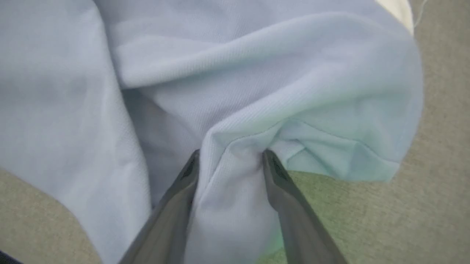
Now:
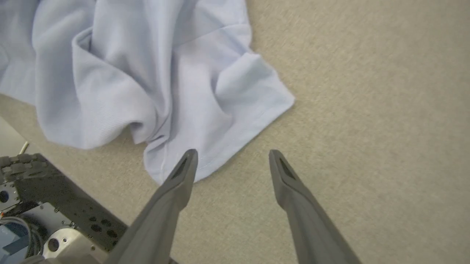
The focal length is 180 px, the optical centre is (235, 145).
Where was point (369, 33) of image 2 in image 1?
out of view
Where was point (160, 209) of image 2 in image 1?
on the gripper
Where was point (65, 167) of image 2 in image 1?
out of view
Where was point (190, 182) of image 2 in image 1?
moved
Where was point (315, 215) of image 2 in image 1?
on the gripper
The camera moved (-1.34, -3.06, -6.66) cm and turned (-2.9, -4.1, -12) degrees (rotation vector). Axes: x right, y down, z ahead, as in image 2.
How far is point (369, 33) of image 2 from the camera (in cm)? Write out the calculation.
Same point in image 1: out of view, so can't triangulate
Depth by eye: about 17.0 cm
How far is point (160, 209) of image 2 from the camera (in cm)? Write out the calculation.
Same point in image 1: it moves with the camera, so can't triangulate
Depth by eye: about 6.7 cm
